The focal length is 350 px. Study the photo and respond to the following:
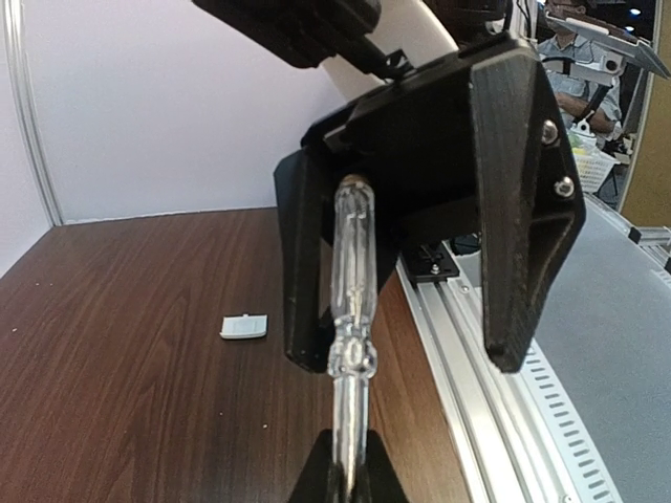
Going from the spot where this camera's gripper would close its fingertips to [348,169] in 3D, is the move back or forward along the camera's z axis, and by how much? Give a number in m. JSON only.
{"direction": "forward", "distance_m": 0.043}

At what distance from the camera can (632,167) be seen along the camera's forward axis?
79.43 inches

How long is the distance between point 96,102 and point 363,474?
2.525 ft

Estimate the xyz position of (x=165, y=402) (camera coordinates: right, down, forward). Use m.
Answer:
(-0.167, 0.131, 0.283)

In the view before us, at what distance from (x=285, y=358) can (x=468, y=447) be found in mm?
189

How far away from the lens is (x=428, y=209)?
139 millimetres

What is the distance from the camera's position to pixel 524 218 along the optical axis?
0.225ft

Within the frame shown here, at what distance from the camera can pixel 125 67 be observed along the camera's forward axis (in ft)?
1.671

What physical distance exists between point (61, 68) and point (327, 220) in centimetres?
76.5

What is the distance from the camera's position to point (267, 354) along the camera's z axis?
13.35 inches

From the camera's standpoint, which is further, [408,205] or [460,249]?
[460,249]

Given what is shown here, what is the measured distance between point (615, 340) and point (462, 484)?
0.269 meters

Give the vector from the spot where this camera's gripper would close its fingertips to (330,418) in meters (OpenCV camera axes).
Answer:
(-0.013, 0.079, 0.186)

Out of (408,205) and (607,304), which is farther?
(607,304)

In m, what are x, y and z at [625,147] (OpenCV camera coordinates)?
(2.744, -1.121, 2.580)

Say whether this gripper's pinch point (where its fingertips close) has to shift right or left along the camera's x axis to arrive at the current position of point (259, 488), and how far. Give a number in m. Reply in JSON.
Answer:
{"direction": "left", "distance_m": 0.065}

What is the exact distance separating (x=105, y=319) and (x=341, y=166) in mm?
396

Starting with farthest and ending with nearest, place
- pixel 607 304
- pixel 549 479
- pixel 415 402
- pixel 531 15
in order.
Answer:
1. pixel 531 15
2. pixel 607 304
3. pixel 415 402
4. pixel 549 479

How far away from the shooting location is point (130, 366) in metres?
0.315

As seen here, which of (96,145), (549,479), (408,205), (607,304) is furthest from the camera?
(96,145)

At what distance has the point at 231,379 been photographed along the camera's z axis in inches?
12.23

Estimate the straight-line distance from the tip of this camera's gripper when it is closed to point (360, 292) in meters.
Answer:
0.045

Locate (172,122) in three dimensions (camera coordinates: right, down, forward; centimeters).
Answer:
(-32.3, -26.3, 57.7)

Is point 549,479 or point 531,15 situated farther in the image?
point 531,15

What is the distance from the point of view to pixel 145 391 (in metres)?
0.291

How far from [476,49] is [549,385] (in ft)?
1.042

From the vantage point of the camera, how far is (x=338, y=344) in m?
0.088
